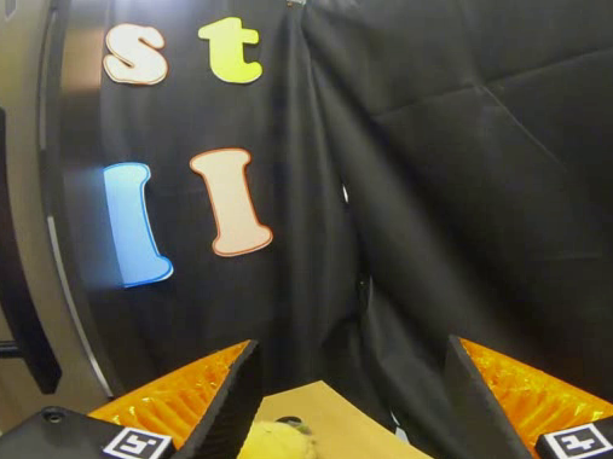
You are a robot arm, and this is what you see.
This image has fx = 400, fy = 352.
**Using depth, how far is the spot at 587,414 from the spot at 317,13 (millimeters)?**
1441 millimeters

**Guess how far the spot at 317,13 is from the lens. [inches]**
46.3 inches

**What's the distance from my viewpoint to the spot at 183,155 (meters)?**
0.966 meters

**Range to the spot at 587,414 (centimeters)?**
7.6 centimeters

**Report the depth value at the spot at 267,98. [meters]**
1.159 meters

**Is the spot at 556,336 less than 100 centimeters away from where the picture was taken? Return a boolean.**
true

